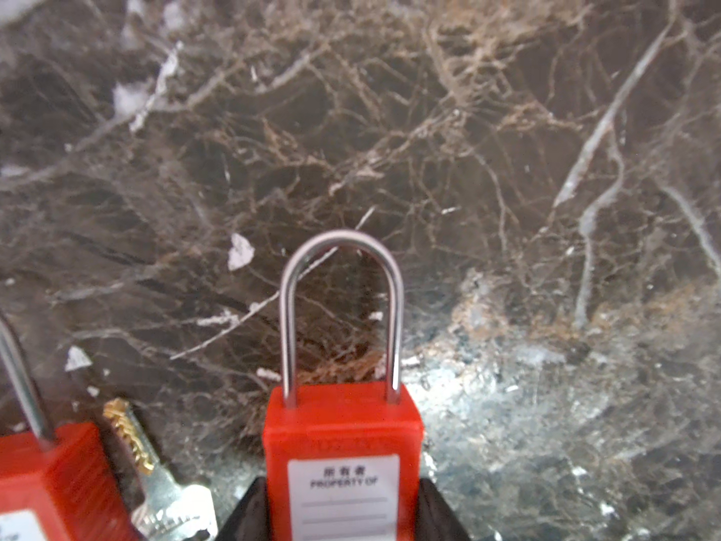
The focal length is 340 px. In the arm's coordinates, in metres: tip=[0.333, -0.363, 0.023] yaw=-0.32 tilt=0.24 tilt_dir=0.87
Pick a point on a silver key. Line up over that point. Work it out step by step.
Silver key: pixel (175, 519)
Spot straight below the gripper: (336, 499)
Error right in the image ~ -0.048 m
Error up in the image ~ -0.013 m
Image right, in the arm's axes = (cos(yaw), sin(yaw)) = (cos(-0.32), sin(-0.32)) = (0.949, -0.315)
Image up, in the arm's axes = (-sin(yaw), cos(yaw)) = (0.315, 0.949)
Move = error right * image right + error up * image up = -0.048 * (0.949, -0.315) + (-0.013) * (0.315, 0.949) = (-0.050, 0.003) m
Goal = tip + move = (0.333, -0.363) + (-0.050, 0.003) = (0.283, -0.360) m
Distance to move = sqrt((-0.050)**2 + 0.003**2) = 0.050 m
Already lined up (within 0.02 m)? 0.050 >= 0.02, so no
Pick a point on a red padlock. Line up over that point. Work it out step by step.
Red padlock: pixel (343, 435)
Spot straight below the gripper: (336, 499)
Error right in the image ~ 0.001 m
Error up in the image ~ 0.025 m
Image right, in the arm's axes = (cos(yaw), sin(yaw)) = (cos(-0.32), sin(-0.32)) = (0.949, -0.315)
Image up, in the arm's axes = (-sin(yaw), cos(yaw)) = (0.315, 0.949)
Move = error right * image right + error up * image up = 0.001 * (0.949, -0.315) + 0.025 * (0.315, 0.949) = (0.009, 0.023) m
Goal = tip + move = (0.333, -0.363) + (0.009, 0.023) = (0.342, -0.340) m
Distance to move = sqrt(0.009**2 + 0.023**2) = 0.025 m
Already lined up (within 0.02 m)? 0.025 >= 0.02, so no
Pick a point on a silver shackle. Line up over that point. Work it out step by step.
Silver shackle: pixel (353, 238)
Spot straight below the gripper: (336, 499)
Error right in the image ~ 0.005 m
Error up in the image ~ 0.066 m
Image right, in the arm's axes = (cos(yaw), sin(yaw)) = (cos(-0.32), sin(-0.32)) = (0.949, -0.315)
Image up, in the arm's axes = (-sin(yaw), cos(yaw)) = (0.315, 0.949)
Move = error right * image right + error up * image up = 0.005 * (0.949, -0.315) + 0.066 * (0.315, 0.949) = (0.026, 0.061) m
Goal = tip + move = (0.333, -0.363) + (0.026, 0.061) = (0.359, -0.302) m
Distance to move = sqrt(0.026**2 + 0.061**2) = 0.066 m
Already lined up (within 0.02 m)? 0.066 >= 0.02, so no
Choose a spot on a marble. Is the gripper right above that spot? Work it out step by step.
Marble: pixel (582, 159)
Spot straight below the gripper: (336, 499)
Error right in the image ~ 0.066 m
Error up in the image ~ 0.084 m
Image right, in the arm's axes = (cos(yaw), sin(yaw)) = (cos(-0.32), sin(-0.32)) = (0.949, -0.315)
Image up, in the arm's axes = (-sin(yaw), cos(yaw)) = (0.315, 0.949)
Move = error right * image right + error up * image up = 0.066 * (0.949, -0.315) + 0.084 * (0.315, 0.949) = (0.089, 0.059) m
Goal = tip + move = (0.333, -0.363) + (0.089, 0.059) = (0.422, -0.304) m
Distance to move = sqrt(0.089**2 + 0.059**2) = 0.107 m
Lined up (within 0.02 m)? 0.107 >= 0.02, so no
